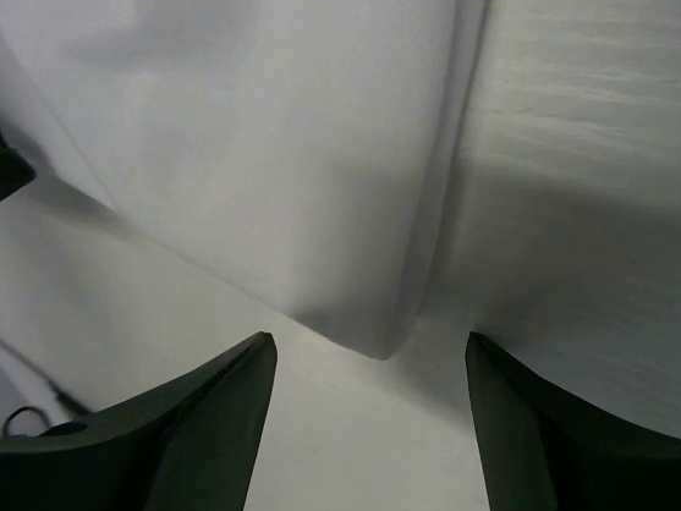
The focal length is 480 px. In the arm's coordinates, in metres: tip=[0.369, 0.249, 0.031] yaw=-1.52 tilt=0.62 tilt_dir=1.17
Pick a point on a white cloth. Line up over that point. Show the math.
White cloth: pixel (270, 130)
Spot straight below the gripper: (398, 317)
Gap right in the picture ~ -0.044 m
Gap up in the picture ~ 0.056 m
Picture right, in the arm's axes = (cos(yaw), sin(yaw)) = (cos(-1.52), sin(-1.52)) = (0.051, -0.999)
Picture up, in the arm's axes = (-sin(yaw), cos(yaw)) = (0.999, 0.051)
Move = gap right * picture right + gap up * picture up = -0.044 * (0.051, -0.999) + 0.056 * (0.999, 0.051) = (0.054, 0.047) m
New position = tip + move = (0.369, 0.249) + (0.054, 0.047) = (0.423, 0.296) m
Length of the move = sqrt(0.054**2 + 0.047**2) = 0.072 m
Lined up already (within 0.02 m)? 0.072 >= 0.02, so no
